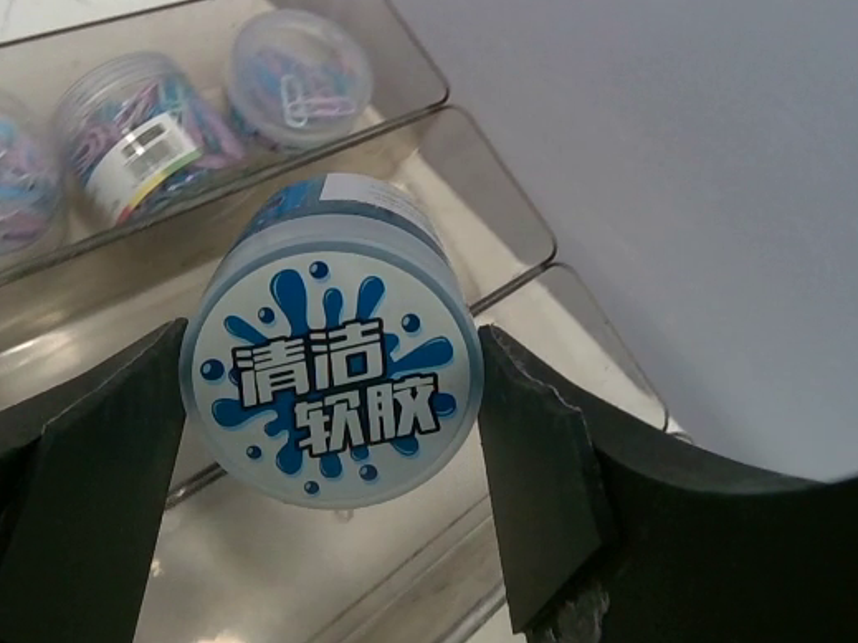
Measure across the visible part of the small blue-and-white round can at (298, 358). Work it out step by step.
Actual size ~ 5.9 cm
Edges: (185, 404), (459, 294)
Size in the image = sqrt((459 - 185)**2 + (404 - 294)**2) = 295 px
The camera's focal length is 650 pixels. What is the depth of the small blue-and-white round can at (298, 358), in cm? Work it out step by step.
Depth = focal length * actual size / size in the image = 650 * 5.9 / 295 = 13.0 cm
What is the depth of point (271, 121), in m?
0.243
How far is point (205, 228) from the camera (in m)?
0.238
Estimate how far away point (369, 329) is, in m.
0.127
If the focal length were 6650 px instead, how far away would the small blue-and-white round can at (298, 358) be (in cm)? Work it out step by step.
Depth = focal length * actual size / size in the image = 6650 * 5.9 / 295 = 133.0 cm
